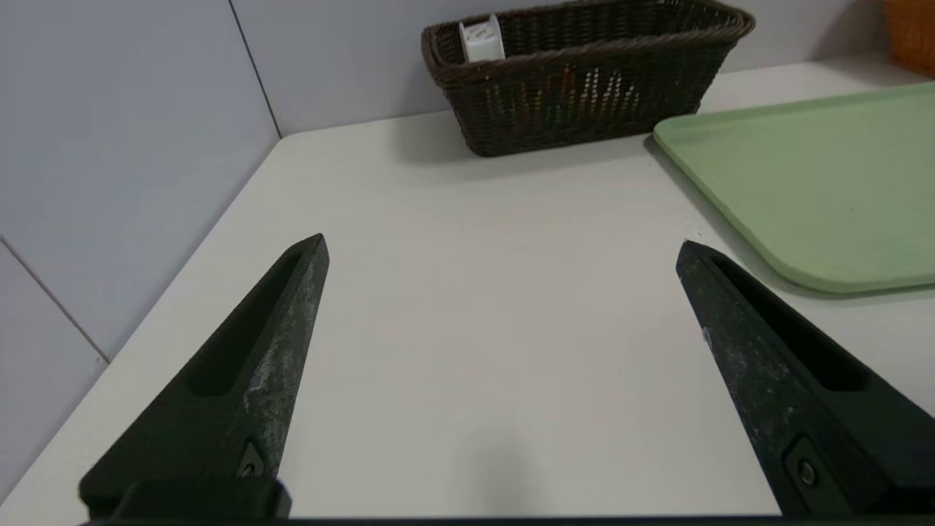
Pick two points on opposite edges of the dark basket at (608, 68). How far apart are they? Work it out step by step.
True size ≈ 25.6 cm
Opposite edges: (444, 92), (731, 49)
Size in pixels = √((731 - 444)² + (92 - 49)²) = 290 px
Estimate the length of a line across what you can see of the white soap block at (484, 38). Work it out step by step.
True size ≈ 3.7 cm
Opposite edges: (462, 43), (500, 36)
Size in pixels = √((500 - 462)² + (43 - 36)²) = 39 px
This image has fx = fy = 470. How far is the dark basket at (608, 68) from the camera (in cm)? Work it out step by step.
Depth = focal length × true size / size in pixels = 470 × 25.6 / 290 = 41.5 cm
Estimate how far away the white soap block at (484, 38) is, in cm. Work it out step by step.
Depth = focal length × true size / size in pixels = 470 × 3.7 / 39 = 44.6 cm
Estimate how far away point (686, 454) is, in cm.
20.4
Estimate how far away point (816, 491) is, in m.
0.074
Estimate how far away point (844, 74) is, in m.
0.539
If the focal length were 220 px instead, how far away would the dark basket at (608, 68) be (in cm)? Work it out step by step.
Depth = focal length × true size / size in pixels = 220 × 25.6 / 290 = 19.4 cm
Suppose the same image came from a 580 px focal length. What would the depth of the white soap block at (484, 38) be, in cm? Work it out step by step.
Depth = focal length × true size / size in pixels = 580 × 3.7 / 39 = 55.0 cm
